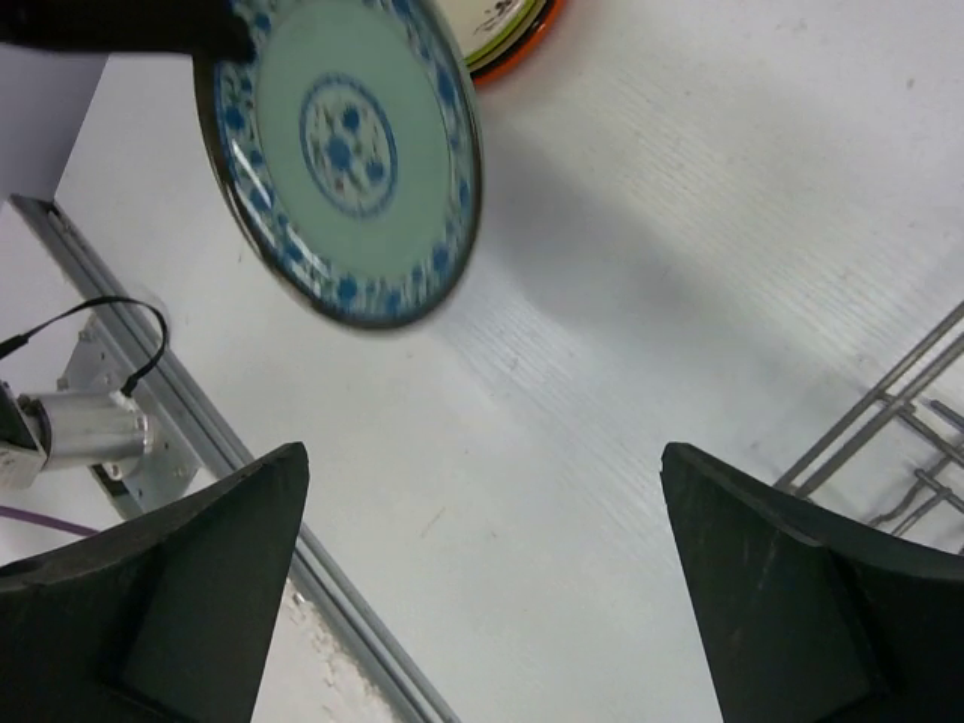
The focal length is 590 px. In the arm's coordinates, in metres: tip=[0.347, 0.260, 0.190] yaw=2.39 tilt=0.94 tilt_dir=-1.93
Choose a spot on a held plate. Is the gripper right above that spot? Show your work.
Held plate: pixel (347, 151)
Where the gripper would land: (651, 407)
Gap right in the picture ≈ -0.090 m
Gap up in the picture ≈ 0.111 m
Picture right, in the arm's axes = (cos(yaw), sin(yaw)) = (cos(2.39), sin(2.39)) = (-0.731, 0.683)
Picture up, in the arm's axes = (-sin(yaw), cos(yaw)) = (-0.683, -0.731)
Move = gap right * picture right + gap up * picture up = -0.090 * (-0.731, 0.683) + 0.111 * (-0.683, -0.731) = (-0.010, -0.143) m
New position = tip + move = (0.347, 0.260) + (-0.010, -0.143) = (0.337, 0.117) m
Distance to move = sqrt((-0.010)^2 + (-0.143)^2) = 0.143 m
Lined up (within 0.02 m)? 0.143 >= 0.02, so no
